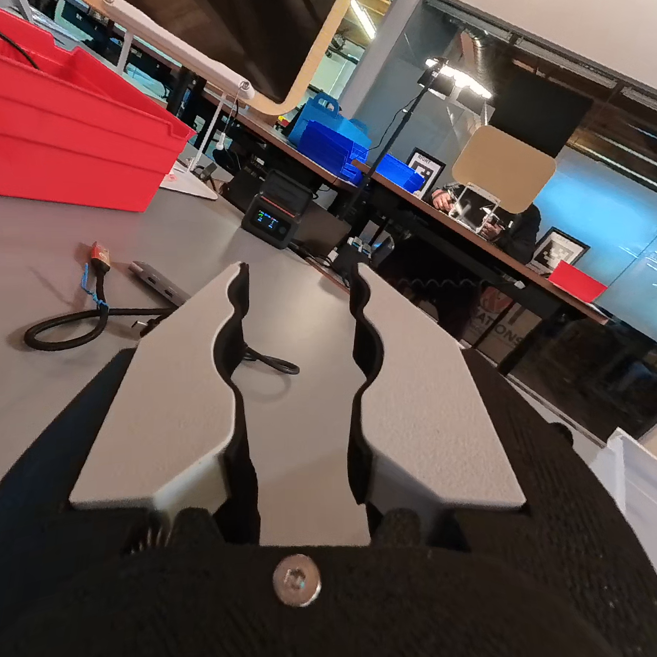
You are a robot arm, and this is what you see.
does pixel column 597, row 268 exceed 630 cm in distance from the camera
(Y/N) N
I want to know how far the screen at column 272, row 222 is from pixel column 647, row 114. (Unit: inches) approximately 156 in
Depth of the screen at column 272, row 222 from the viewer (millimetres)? approximately 564 mm
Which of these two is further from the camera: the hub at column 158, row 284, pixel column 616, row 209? pixel column 616, row 209
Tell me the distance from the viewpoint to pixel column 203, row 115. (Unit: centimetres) approximately 218 cm
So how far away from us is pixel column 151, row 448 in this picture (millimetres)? approximately 71 mm
